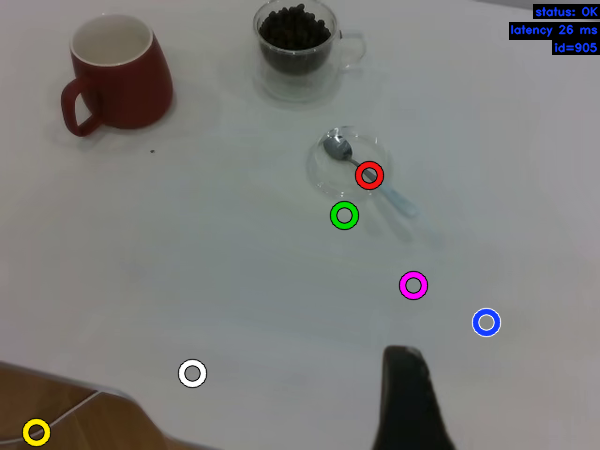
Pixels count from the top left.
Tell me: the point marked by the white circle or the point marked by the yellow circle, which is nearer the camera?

point marked by the white circle

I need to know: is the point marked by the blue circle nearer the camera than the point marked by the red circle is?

yes

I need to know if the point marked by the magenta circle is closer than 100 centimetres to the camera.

yes

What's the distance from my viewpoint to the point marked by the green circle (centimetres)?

55.0

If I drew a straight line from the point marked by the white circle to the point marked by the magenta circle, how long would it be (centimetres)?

20.6

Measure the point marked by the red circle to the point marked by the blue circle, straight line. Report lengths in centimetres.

18.0

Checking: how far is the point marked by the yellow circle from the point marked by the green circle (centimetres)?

97.3

